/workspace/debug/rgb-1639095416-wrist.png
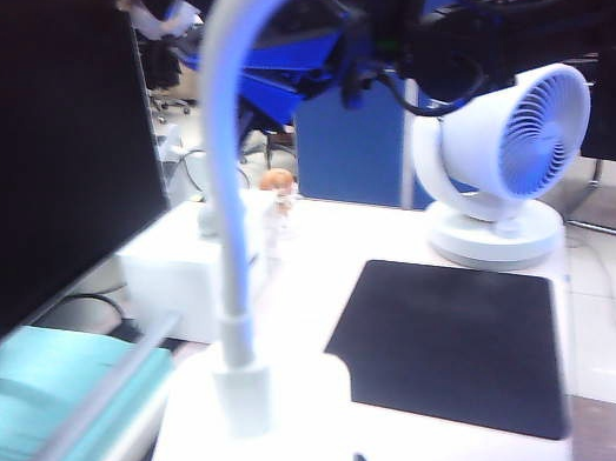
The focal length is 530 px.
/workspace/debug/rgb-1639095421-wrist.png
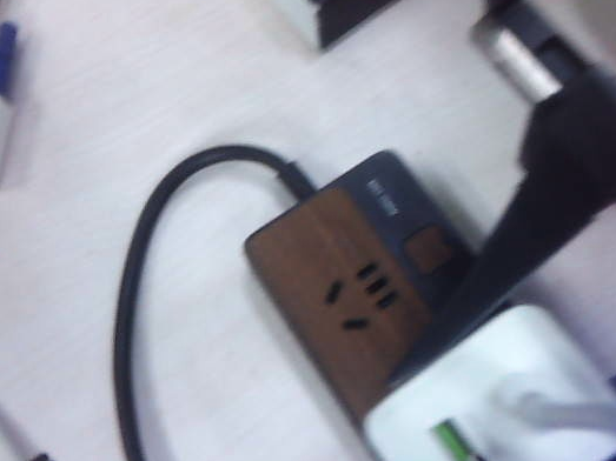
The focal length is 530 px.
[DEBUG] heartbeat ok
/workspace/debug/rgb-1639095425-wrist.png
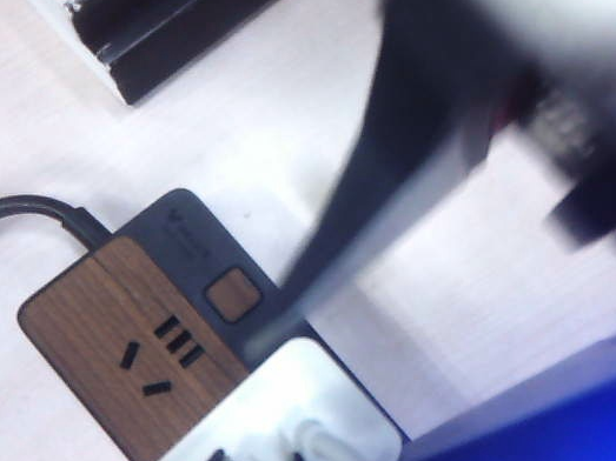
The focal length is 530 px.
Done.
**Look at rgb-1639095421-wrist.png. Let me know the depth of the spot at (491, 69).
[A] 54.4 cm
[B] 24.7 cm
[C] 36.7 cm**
B

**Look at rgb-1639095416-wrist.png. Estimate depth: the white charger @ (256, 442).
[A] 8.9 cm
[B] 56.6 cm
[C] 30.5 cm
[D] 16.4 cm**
A

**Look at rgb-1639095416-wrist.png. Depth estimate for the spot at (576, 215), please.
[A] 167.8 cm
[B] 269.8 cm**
B

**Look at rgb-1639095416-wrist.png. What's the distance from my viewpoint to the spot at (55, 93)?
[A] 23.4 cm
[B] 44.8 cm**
B

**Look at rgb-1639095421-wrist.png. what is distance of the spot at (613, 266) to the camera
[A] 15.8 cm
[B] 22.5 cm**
B

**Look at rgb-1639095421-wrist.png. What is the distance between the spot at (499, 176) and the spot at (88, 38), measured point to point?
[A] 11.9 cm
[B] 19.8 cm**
B

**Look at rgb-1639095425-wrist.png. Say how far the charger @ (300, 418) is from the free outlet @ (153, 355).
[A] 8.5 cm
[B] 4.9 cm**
A

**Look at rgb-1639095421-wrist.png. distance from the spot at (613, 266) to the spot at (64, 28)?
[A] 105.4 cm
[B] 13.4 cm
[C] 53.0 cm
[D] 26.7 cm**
D

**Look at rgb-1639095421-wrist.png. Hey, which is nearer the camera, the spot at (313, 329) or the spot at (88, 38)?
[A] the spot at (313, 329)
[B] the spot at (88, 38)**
A

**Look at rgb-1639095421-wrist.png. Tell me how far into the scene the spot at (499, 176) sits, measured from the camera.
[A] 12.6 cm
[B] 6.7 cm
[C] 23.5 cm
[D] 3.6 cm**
C

